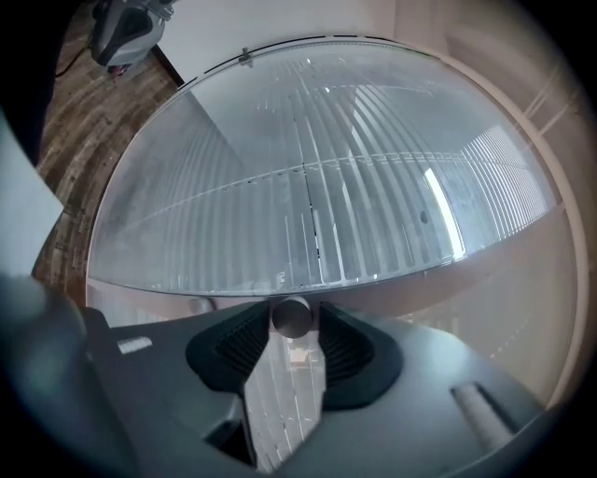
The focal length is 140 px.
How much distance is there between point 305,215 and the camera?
0.494 feet

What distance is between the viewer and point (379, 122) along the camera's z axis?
172mm

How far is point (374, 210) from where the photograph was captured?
13.4cm

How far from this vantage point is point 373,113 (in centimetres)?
18.0

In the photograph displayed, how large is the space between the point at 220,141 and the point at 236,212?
0.629 feet

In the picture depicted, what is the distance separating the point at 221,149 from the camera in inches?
8.98

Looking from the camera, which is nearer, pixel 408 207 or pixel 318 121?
pixel 408 207

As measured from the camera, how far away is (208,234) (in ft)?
0.558

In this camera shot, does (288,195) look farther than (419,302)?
Yes

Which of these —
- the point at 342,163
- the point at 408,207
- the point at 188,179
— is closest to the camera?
the point at 408,207

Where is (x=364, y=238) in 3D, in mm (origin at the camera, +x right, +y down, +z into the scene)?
(66, 4, 127)

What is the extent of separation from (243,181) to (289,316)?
0.179 meters

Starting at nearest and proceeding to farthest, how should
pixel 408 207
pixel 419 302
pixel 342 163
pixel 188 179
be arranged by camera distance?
pixel 419 302, pixel 408 207, pixel 342 163, pixel 188 179

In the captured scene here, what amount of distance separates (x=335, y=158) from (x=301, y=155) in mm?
46

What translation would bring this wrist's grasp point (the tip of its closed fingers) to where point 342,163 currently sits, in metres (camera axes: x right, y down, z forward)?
(0.067, -0.142, 0.056)

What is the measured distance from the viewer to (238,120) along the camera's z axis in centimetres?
24.8

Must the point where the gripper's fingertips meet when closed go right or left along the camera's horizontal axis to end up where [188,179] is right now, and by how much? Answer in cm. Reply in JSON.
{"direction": "left", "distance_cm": 20.2}

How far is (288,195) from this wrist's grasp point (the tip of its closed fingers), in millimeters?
114

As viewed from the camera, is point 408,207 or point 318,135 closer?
point 408,207

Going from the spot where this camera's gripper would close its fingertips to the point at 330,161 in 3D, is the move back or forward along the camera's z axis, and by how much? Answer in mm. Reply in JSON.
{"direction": "forward", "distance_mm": 60}

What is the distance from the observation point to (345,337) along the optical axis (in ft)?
0.205

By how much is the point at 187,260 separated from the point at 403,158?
0.323 metres

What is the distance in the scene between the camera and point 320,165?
0.551 feet

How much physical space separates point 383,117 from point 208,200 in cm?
32.2

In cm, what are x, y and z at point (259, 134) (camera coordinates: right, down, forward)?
(-6.2, -17.6, 21.5)

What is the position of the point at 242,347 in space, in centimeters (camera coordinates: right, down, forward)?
(-2.9, 6.2, 6.2)

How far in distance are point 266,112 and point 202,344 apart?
35.4 cm
